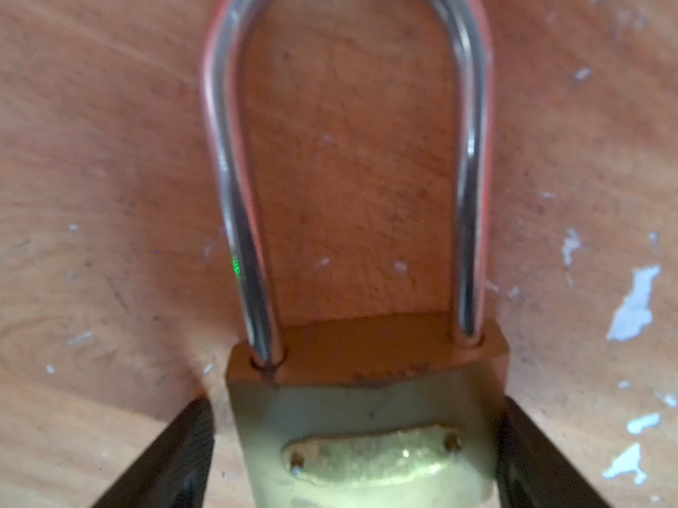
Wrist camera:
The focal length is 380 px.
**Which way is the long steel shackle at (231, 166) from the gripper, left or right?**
left

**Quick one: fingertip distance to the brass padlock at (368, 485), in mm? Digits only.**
16

